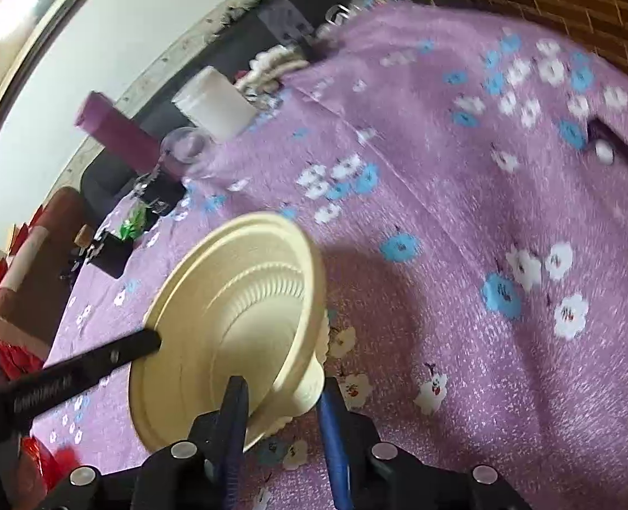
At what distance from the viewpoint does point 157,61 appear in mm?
1371

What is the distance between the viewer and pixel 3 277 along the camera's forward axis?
3.530 ft

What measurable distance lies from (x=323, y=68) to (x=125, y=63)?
148.4cm

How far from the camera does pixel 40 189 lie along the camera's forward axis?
5.310 ft

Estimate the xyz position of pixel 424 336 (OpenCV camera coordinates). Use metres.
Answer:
(0.055, 0.038, 0.156)

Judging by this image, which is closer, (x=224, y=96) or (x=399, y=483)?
(x=399, y=483)

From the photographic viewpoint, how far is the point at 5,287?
1.03m

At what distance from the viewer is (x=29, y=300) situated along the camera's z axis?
3.683 feet

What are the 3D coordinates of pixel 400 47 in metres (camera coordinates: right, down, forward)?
(0.109, -0.252, 0.343)

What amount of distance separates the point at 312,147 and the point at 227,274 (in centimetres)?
17.9

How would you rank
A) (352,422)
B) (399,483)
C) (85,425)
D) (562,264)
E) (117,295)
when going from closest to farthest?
(399,483) < (352,422) < (562,264) < (85,425) < (117,295)

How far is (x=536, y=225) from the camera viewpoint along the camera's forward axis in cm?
15.1

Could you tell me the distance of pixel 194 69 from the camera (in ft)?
4.26

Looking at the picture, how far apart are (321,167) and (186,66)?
1439 millimetres

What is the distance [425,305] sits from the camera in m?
0.17

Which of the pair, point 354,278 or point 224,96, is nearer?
point 354,278

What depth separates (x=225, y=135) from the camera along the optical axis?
0.48 metres

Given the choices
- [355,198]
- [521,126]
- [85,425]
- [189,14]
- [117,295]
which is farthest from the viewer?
[189,14]

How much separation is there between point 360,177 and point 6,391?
264mm

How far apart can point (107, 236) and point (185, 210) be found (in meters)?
0.14

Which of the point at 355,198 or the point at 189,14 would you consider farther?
the point at 189,14

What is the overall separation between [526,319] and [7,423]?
9.16 inches

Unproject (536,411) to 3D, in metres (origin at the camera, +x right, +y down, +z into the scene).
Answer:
(0.092, 0.058, 0.103)
